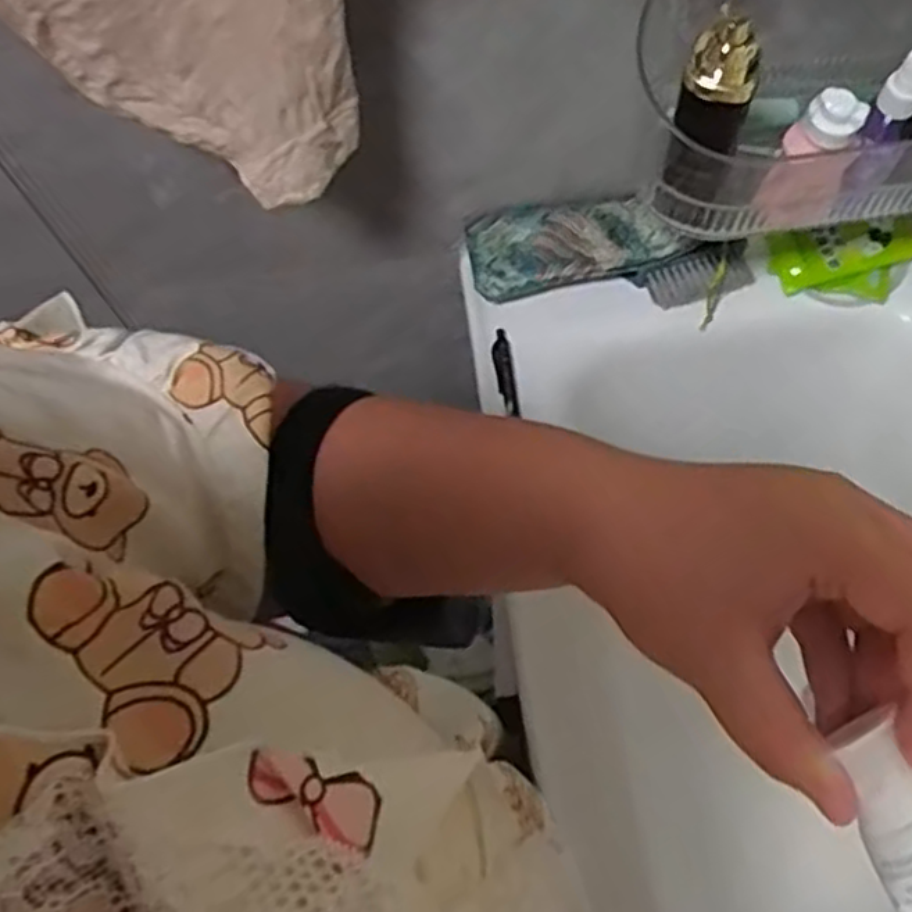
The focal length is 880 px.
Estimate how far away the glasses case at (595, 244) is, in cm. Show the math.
Edges: (474, 287), (696, 241)
True size ≈ 18.7 cm
Size in the image = √((696 − 474)² + (287 − 241)²) = 227 px
Distance = focal length × true size ÷ size in the image = 880 × 18.7 ÷ 227 = 72.5 cm
